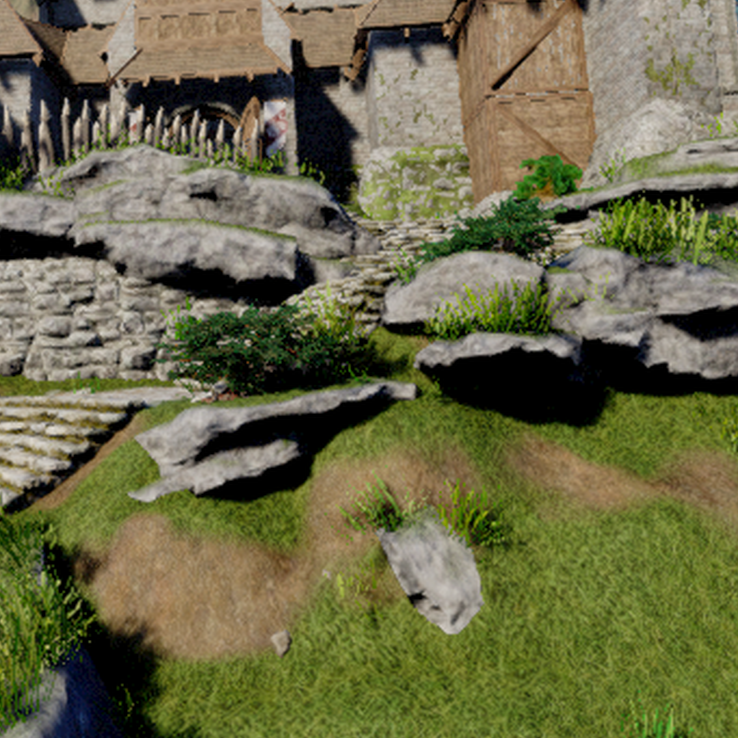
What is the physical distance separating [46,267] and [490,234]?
966 cm

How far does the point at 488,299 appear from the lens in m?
9.09

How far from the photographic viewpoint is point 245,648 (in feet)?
24.0

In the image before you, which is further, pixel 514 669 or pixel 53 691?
pixel 514 669

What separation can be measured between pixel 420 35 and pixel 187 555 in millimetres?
20845

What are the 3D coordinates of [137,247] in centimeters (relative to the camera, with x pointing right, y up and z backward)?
(-495, 258, -1398)

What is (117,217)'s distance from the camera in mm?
14524

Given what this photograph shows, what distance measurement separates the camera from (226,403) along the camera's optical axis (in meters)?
8.36

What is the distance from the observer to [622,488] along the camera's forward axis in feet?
29.3

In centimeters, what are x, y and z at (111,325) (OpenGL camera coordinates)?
(-556, 94, -1424)

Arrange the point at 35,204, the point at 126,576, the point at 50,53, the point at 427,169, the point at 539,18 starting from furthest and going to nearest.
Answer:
the point at 50,53
the point at 427,169
the point at 539,18
the point at 35,204
the point at 126,576

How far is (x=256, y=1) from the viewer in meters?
22.5

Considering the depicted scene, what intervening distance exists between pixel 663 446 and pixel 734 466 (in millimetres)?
760

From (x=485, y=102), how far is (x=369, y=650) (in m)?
17.4

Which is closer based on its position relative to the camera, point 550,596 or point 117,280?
point 550,596

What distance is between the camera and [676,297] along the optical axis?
383 inches

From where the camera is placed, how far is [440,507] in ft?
26.9

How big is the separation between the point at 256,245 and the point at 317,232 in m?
2.01

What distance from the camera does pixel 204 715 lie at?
682cm

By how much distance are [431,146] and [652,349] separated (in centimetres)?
1547

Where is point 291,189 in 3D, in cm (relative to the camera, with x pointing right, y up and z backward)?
(-182, 414, -1540)

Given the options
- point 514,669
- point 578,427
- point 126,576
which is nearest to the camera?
point 514,669

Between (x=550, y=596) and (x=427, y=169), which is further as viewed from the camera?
(x=427, y=169)
